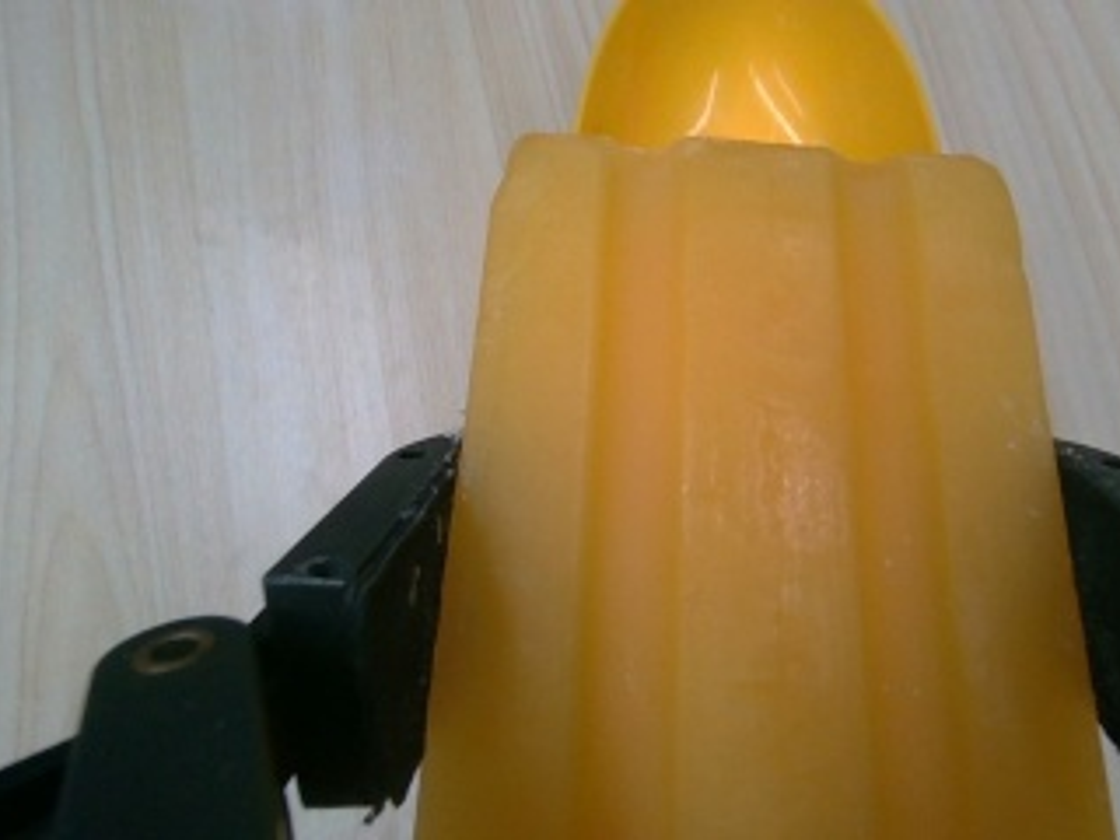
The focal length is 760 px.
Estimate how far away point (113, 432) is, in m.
0.192
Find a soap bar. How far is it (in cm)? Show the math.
Pixel: (761, 656)
Edges: (460, 488), (1055, 488)
Apparent size = 1055 − 460 = 595 px
Physical size ≈ 6.4 cm
Depth = focal length × physical size ÷ apparent size = 760 × 6.4 ÷ 595 = 8.2 cm
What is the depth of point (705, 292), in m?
0.087
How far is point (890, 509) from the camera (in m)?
0.081
